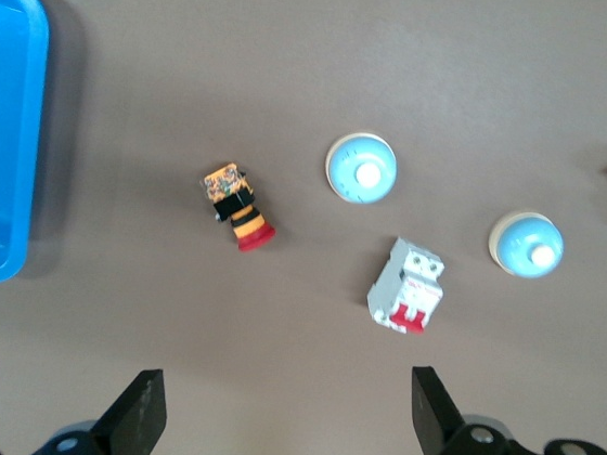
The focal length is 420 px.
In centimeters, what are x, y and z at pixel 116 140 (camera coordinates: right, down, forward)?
(-16.9, -7.9, 38.2)

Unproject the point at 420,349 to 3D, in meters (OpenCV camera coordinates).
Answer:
(0.127, 0.133, 0.454)

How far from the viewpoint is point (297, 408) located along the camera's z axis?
1.566 ft

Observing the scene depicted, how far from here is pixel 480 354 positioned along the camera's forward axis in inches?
17.97

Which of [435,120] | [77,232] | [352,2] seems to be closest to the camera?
[352,2]

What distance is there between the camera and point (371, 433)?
49.0 cm

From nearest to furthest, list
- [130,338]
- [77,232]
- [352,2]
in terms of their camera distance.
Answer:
1. [352,2]
2. [77,232]
3. [130,338]

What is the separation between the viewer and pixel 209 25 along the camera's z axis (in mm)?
352

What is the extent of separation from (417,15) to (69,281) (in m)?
0.413

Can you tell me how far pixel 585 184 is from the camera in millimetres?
396

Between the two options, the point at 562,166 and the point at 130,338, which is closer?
the point at 562,166

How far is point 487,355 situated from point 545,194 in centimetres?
18.6

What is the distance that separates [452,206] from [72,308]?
0.397 metres

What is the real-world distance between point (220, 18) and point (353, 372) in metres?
0.375

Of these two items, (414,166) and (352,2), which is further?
(414,166)

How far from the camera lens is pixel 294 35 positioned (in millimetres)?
354

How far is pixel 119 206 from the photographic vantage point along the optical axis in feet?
1.317

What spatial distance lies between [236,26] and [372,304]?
0.281 metres

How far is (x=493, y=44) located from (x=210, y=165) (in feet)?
0.895

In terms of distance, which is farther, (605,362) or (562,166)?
(605,362)

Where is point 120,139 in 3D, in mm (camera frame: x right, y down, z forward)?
(-165, -80, 381)

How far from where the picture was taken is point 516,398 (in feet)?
1.559

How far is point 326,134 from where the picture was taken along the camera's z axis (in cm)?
38.1
